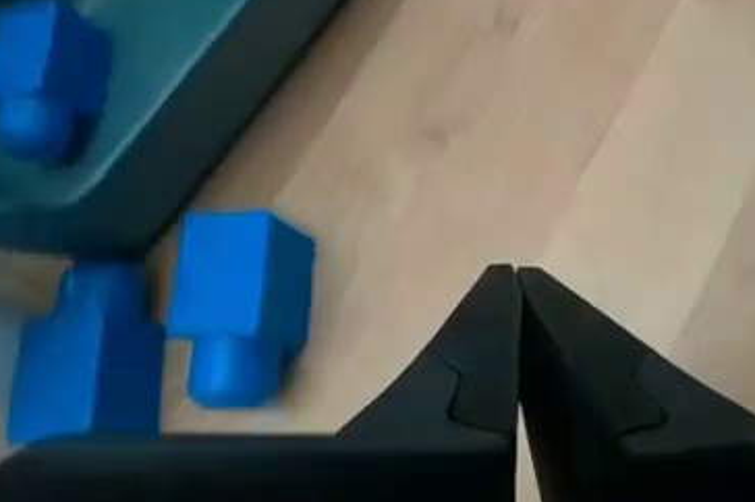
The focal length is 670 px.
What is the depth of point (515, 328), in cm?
8.2
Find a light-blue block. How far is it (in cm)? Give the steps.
Location: (243, 283)
Edges: (231, 405), (248, 211)
Apparent size = sqrt((248 - 231)^2 + (405 - 211)^2) = 195 px
Actual size ≈ 5.9 cm
Depth = focal length * actual size / apparent size = 670 * 5.9 / 195 = 20.3 cm
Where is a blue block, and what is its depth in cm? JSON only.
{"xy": [86, 386], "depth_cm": 20.3}
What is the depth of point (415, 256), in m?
0.23
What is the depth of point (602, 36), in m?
0.23
